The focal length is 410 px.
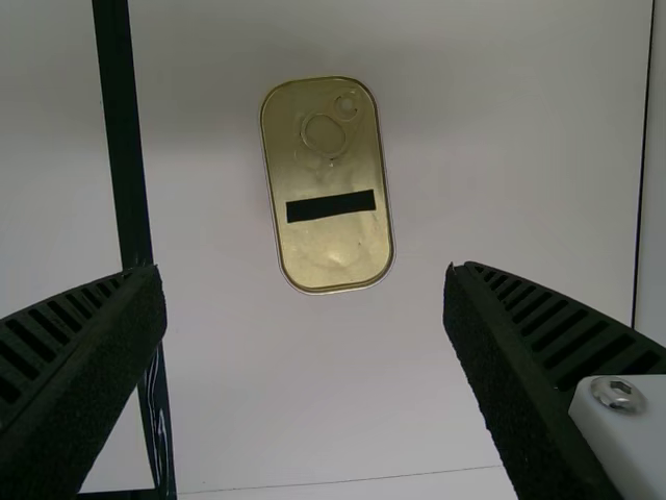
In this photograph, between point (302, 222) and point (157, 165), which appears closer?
point (302, 222)

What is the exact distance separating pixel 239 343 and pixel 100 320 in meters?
0.166

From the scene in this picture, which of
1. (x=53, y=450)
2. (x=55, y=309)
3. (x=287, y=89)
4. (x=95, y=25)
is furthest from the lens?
(x=95, y=25)

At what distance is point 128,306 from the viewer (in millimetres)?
95

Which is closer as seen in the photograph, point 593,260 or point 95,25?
point 95,25

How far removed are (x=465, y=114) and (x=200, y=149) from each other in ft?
0.512

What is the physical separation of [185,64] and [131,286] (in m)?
0.170

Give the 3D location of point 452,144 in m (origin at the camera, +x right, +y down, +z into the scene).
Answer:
(0.070, -0.062, 0.243)

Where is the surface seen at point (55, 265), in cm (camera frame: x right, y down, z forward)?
(-16.1, 0.9, 23.4)

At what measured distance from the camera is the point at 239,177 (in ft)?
0.773

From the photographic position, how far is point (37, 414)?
63 mm

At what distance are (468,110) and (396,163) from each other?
5.3cm

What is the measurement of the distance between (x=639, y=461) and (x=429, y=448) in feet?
0.787

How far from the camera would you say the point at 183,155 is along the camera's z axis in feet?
0.761

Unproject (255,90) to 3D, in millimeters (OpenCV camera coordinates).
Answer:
(-44, -90, 230)

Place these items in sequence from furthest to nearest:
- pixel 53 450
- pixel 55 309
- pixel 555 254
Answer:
1. pixel 555 254
2. pixel 55 309
3. pixel 53 450

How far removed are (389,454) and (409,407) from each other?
35 mm

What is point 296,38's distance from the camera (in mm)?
228

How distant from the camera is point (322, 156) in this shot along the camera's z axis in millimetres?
192

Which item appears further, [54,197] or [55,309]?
[54,197]

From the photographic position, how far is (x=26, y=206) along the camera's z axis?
229 millimetres

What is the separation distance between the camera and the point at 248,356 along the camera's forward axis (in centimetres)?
25.0

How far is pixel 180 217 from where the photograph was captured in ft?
0.774
